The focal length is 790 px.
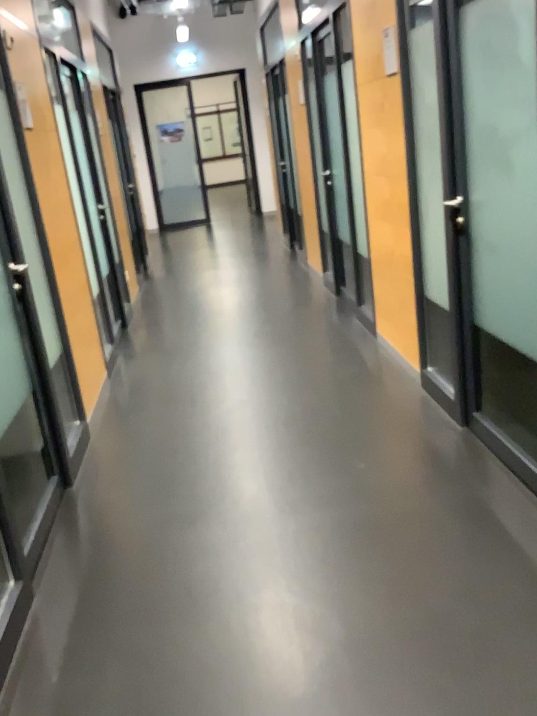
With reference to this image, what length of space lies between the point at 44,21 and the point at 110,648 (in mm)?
3586

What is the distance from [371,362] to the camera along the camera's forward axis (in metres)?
4.76

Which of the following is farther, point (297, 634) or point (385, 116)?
point (385, 116)

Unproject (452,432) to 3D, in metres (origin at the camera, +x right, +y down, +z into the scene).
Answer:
(0.84, 0.34, 3.63)

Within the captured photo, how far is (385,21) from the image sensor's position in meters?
4.19

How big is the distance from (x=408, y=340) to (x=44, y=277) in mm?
2051

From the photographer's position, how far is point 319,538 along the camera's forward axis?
283 centimetres

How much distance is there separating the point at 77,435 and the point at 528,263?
2359mm

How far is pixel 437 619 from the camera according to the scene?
229 centimetres

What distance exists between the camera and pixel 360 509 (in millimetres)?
3004

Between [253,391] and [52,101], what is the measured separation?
6.20 feet

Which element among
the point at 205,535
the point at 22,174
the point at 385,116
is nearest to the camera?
the point at 205,535

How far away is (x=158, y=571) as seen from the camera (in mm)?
2725

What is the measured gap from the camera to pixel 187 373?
4.93 metres

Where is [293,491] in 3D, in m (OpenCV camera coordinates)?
(0.11, 0.55, 3.23)

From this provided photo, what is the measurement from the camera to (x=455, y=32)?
3140 millimetres

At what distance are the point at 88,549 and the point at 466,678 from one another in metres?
1.51

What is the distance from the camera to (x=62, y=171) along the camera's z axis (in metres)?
4.16

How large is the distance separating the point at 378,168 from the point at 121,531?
2642 mm

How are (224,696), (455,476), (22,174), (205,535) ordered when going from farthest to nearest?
(22,174), (455,476), (205,535), (224,696)

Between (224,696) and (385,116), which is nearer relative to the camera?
(224,696)

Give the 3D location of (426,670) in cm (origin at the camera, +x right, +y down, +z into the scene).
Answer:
(42, 83, 207)
